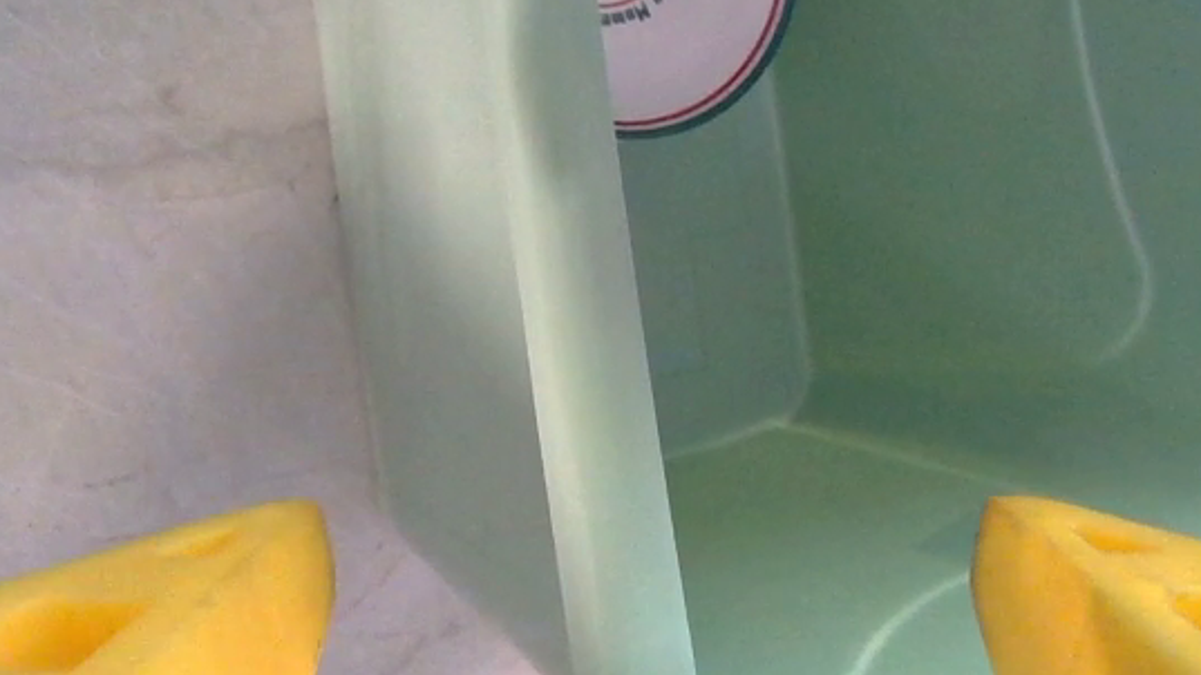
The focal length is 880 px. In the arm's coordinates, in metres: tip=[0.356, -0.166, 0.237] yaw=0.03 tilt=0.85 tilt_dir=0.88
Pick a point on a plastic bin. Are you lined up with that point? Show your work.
Plastic bin: pixel (978, 255)
Going straight down, the gripper lands at: (221, 416)
Offset right in the image ≈ 0.238 m
Offset up in the image ≈ 0.053 m
Image right, in the arm's axes = (cos(yaw), sin(yaw)) = (cos(0.03), sin(0.03)) = (1.000, 0.030)
Image up, in the arm's axes = (-sin(yaw), cos(yaw)) = (-0.030, 1.000)
Move = offset right · image right + offset up · image up = 0.238 · (1.000, 0.030) + 0.053 · (-0.030, 1.000) = (0.236, 0.060) m
New position = tip + move = (0.356, -0.166) + (0.236, 0.060) = (0.592, -0.106) m
Distance to move = √(0.236² + 0.060²) = 0.244 m
Lined up (within 0.02 m)? 0.244 ≥ 0.02, so no
